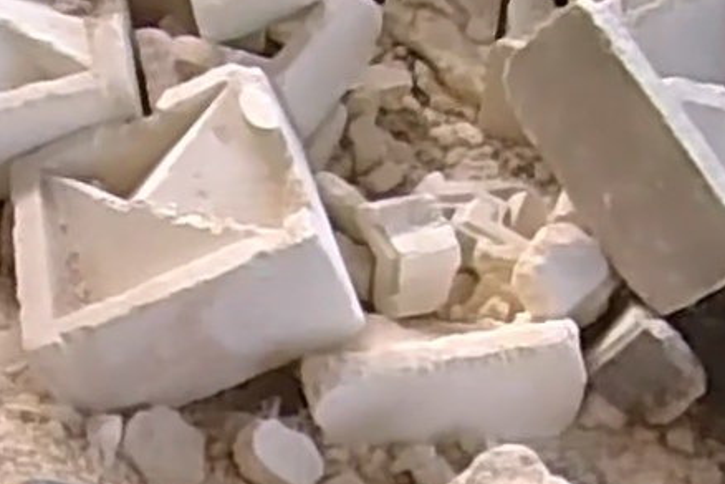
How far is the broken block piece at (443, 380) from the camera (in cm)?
80.2
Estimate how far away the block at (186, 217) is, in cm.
85.6
